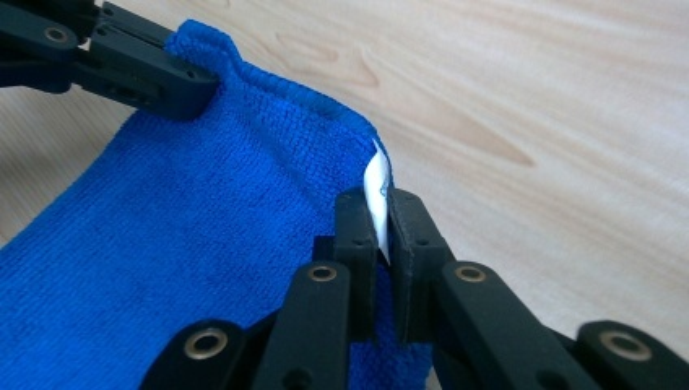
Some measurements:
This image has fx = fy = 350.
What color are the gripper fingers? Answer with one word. Black
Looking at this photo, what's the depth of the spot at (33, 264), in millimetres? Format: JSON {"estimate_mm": 117}
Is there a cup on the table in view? No, there isn't one.
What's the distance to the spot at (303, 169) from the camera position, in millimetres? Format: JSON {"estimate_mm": 118}
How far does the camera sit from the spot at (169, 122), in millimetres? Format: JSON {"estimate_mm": 134}
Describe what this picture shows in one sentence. Two black robot grippers hold a blue cloth with a white tag on its edge over a light wood-grain surface.
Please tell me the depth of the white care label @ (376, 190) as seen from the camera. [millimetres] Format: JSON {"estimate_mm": 94}
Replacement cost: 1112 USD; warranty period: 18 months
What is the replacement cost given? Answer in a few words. 1112 USD
